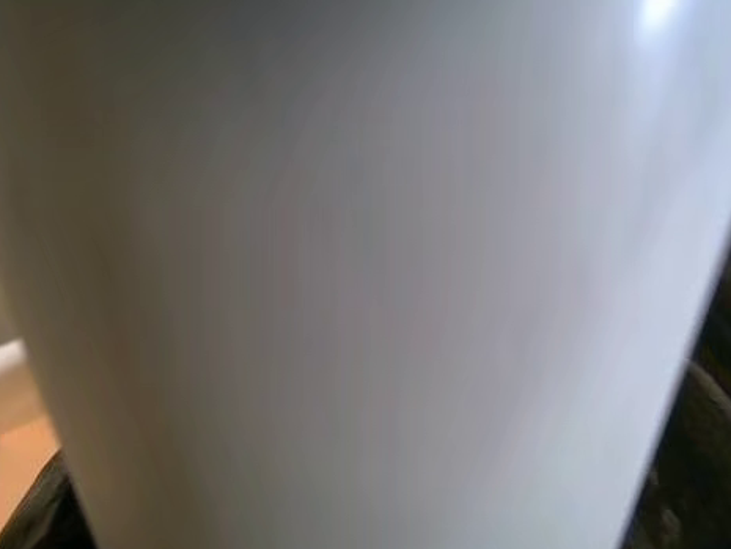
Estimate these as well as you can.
What distance separates the surface at 110,96 from the camera? Reply in plain English.
Approximately 4.5 centimetres.
Distance from the surface at 231,134 to the surface at 461,13? Reply in plain English.
They're about 1.8 centimetres apart.
Determine whether the surface at 623,153 is located at a distance greater than 8.8 centimetres from the camera.
no
So how far away from us is the surface at 447,14 in this picture? Reply in plain English.
Estimated at 4.2 centimetres.
Need depth of the surface at 231,134 from the camera. Reply in plain English.
It's about 4.4 centimetres away.
What is the distance between the surface at 447,14 and the surface at 110,96, measured point to point? Reply in plain English.
Around 2.4 centimetres, point to point.
Length of the straight line joining the surface at 623,153 and the surface at 214,315? Reply in plain English.
Roughly 3.6 centimetres in a straight line.
